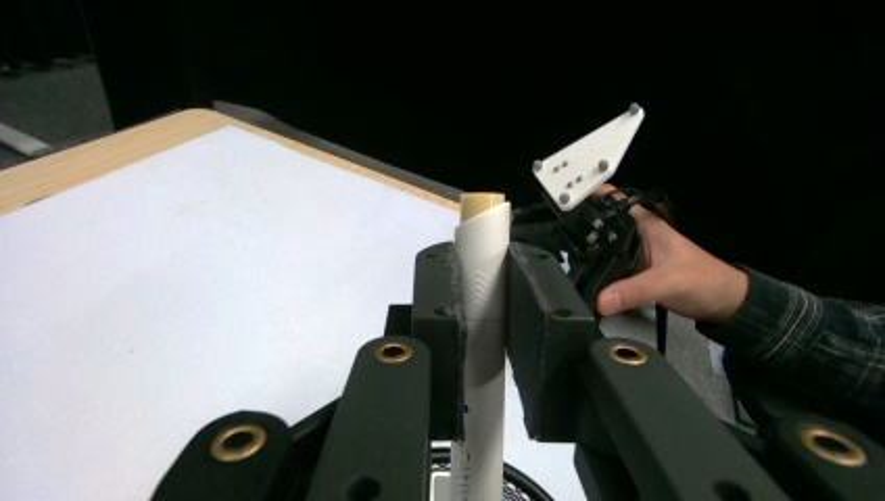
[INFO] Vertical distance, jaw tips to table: 182 mm
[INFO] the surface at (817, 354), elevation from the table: 59 mm
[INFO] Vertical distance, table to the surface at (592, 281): 72 mm
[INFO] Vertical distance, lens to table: 253 mm
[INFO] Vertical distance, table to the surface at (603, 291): 68 mm
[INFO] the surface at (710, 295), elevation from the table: 75 mm
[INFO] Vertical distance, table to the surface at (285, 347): 0 mm
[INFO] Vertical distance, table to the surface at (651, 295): 72 mm
